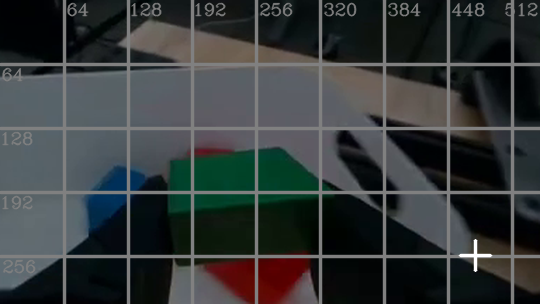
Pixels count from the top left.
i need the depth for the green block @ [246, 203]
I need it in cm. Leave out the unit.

9.0

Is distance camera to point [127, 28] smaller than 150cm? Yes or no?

No.

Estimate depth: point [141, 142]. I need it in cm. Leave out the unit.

23.8

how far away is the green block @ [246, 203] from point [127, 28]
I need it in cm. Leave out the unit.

228.4

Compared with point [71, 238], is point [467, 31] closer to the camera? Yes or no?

No.

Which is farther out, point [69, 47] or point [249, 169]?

point [69, 47]

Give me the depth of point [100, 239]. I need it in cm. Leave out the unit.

7.2

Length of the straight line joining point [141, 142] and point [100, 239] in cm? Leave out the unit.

17.3

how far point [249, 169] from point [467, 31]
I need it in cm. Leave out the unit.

244.4

